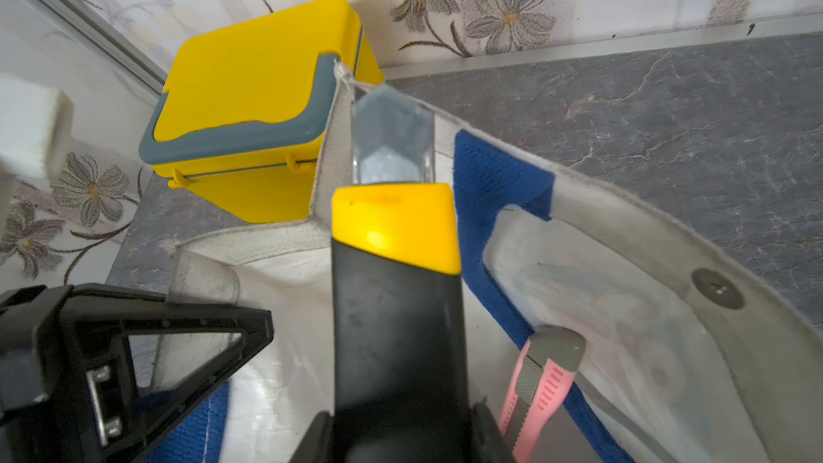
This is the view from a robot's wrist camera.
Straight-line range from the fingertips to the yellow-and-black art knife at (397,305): 37 millimetres.
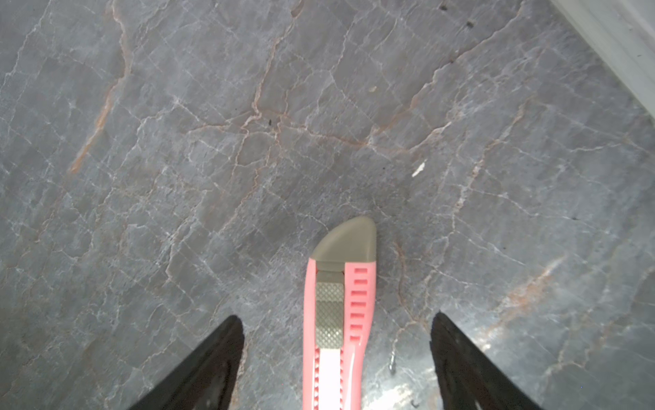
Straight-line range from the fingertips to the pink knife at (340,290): 18 millimetres.
